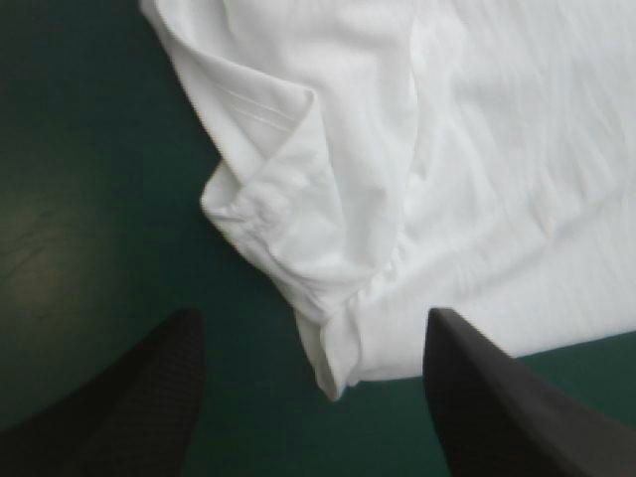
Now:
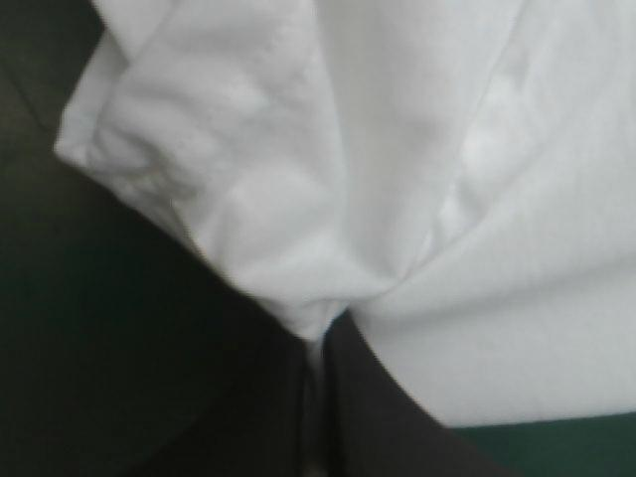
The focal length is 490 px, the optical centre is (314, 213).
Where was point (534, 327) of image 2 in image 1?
[461, 305]
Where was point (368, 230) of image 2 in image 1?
[361, 247]
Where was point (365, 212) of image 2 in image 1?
[359, 238]
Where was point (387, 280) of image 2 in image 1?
[374, 272]
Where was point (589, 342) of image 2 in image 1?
[495, 312]
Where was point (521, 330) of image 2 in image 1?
[455, 307]
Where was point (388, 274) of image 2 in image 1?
[374, 269]
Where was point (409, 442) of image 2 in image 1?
on the gripper
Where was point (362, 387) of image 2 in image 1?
on the gripper
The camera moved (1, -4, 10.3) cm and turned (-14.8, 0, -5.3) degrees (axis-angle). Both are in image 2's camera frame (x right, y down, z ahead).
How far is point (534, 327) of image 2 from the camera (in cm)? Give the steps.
Match in image 1: (461, 305)
Lens distortion: small
Without the rotation = (461, 305) rotated by (14.8, 0, 5.3) degrees = (455, 190)
Shift in y = 190 − 327 = -137 px
Pixels from centre = 190 − 213 = -23 px
Depth = (focal length × move down − pixels from centre × move ahead) / shift = (490 × (-4) − (-23) × 10.3) / (-137) = (-1960 − (-236.9)) / (-137) = -1723.1 / (-137) = 12.6 cm
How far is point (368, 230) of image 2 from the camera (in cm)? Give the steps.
Match in image 1: (361, 247)
Lens distortion: small
Without the rotation = (361, 247) rotated by (14.8, 0, 5.3) degrees = (364, 124)
Shift in y = 124 − 230 = -106 px
Pixels from centre = 124 − 213 = -89 px
Depth = (focal length × move down − pixels from centre × move ahead) / shift = (490 × (-4) − (-89) × 10.3) / (-106) = (-1960 − (-916.7)) / (-106) = -1043.3 / (-106) = 9.8 cm
